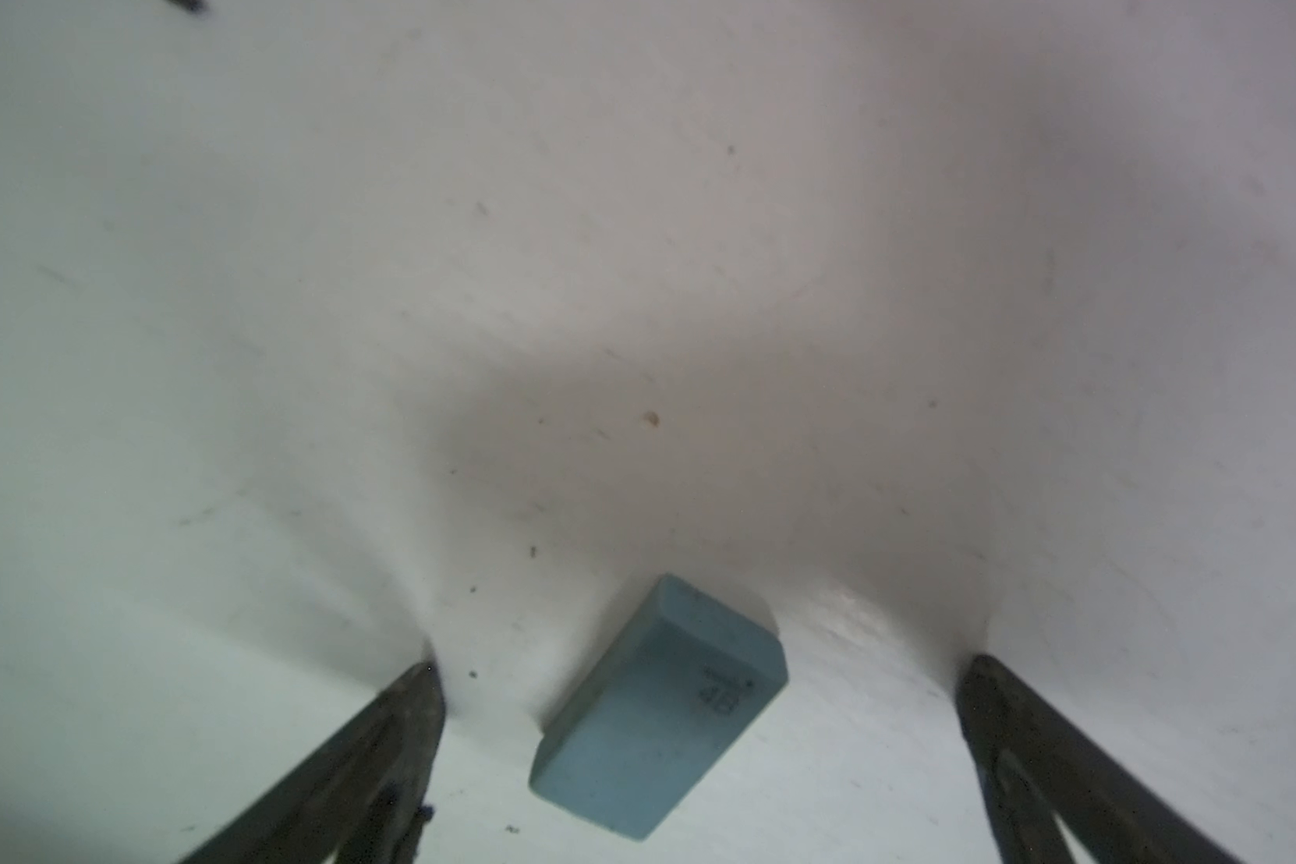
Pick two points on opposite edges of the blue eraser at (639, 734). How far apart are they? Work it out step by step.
Real span ≈ 4.5 cm
Edges: (576, 816), (737, 612)
Span in pixels = sqrt((737 - 576)^2 + (816 - 612)^2) = 260 px
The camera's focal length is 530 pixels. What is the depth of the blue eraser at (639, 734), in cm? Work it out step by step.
Depth = focal length * real span / span in pixels = 530 * 4.5 / 260 = 9.2 cm
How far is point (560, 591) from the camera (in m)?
0.087
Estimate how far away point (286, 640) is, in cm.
9.0
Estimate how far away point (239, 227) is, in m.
0.066
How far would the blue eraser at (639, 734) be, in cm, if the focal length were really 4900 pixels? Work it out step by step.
Depth = focal length * real span / span in pixels = 4900 * 4.5 / 260 = 84.8 cm
